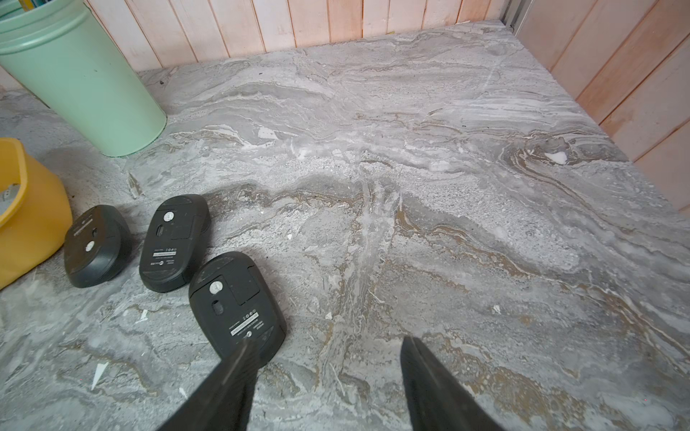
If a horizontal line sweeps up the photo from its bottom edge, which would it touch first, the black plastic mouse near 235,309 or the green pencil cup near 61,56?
the black plastic mouse
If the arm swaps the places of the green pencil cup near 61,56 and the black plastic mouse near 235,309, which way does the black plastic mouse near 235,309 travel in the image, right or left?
left
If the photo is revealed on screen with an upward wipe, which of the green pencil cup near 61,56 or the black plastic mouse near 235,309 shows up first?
the black plastic mouse
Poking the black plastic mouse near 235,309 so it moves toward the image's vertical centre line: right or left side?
left
